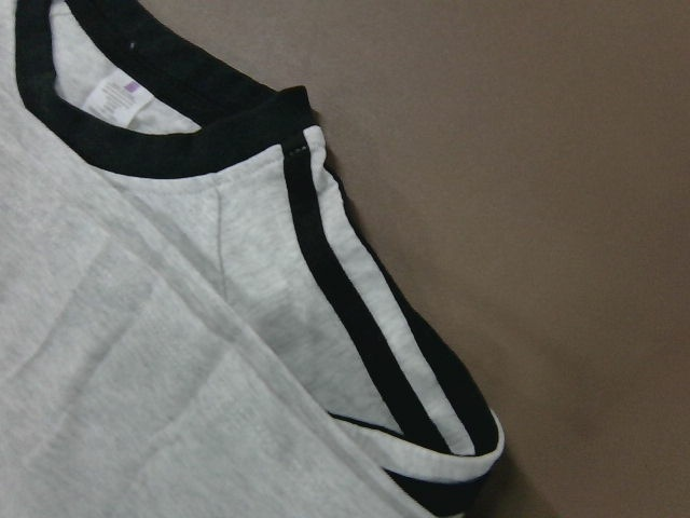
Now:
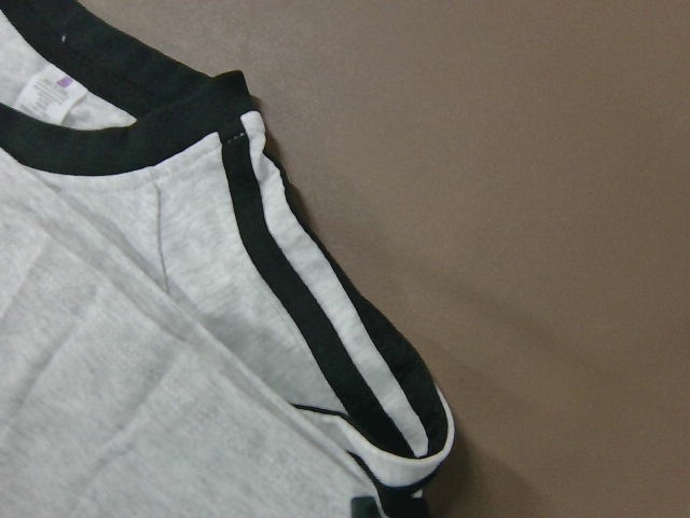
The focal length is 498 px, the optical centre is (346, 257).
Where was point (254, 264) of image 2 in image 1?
[311, 272]
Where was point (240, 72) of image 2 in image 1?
[304, 88]
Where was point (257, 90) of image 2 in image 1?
[317, 104]
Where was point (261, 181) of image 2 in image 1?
[319, 193]
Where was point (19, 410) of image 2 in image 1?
[81, 397]
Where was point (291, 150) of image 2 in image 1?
[347, 163]
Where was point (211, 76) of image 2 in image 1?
[275, 89]
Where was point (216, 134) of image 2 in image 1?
[278, 146]
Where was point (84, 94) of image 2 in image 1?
[150, 100]
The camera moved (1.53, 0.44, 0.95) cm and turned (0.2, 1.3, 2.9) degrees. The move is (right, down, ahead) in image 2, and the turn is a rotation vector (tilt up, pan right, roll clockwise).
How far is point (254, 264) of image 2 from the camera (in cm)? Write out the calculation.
In image 1: (311, 272)
Lens distortion: small
Without the rotation = (311, 272) rotated by (-0.2, -1.3, -2.9) degrees = (300, 276)
Disparity in x = 300 − 254 = 46 px
Pixels from centre = 300 − 346 = -46 px
Depth = (focal length × move right − pixels from centre × move ahead) ÷ disparity = (498 × 1.53 − (-46) × 0.95) ÷ 46 = (761.94 − (-43.7)) ÷ 46 = 805.64 ÷ 46 = 17.5 cm
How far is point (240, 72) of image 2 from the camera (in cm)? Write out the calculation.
In image 1: (304, 88)
Lens distortion: small
Without the rotation = (304, 88) rotated by (-0.2, -1.3, -2.9) degrees = (284, 92)
Disparity in x = 284 − 240 = 44 px
Pixels from centre = 284 − 346 = -62 px
Depth = (focal length × move right − pixels from centre × move ahead) ÷ disparity = (498 × 1.53 − (-62) × 0.95) ÷ 44 = (761.94 − (-58.9)) ÷ 44 = 820.84 ÷ 44 = 18.7 cm
